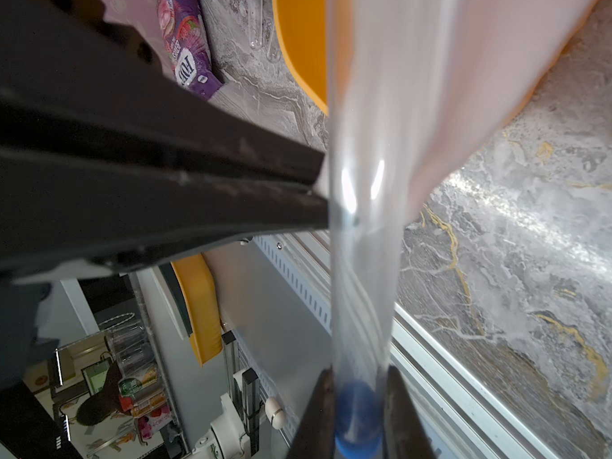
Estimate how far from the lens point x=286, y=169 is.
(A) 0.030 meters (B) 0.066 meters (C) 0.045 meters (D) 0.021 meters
B

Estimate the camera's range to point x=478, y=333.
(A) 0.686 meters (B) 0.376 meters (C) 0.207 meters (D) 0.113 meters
C

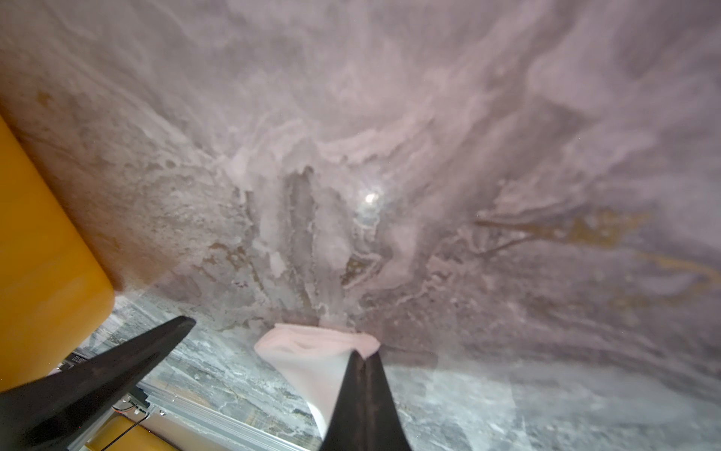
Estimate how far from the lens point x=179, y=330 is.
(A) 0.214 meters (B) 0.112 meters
B

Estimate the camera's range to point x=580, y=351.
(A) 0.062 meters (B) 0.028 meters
A

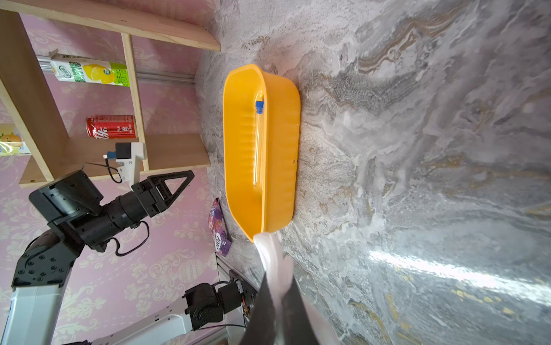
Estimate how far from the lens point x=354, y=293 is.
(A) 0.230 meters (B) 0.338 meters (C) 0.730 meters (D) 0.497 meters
A

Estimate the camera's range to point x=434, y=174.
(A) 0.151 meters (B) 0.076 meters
A

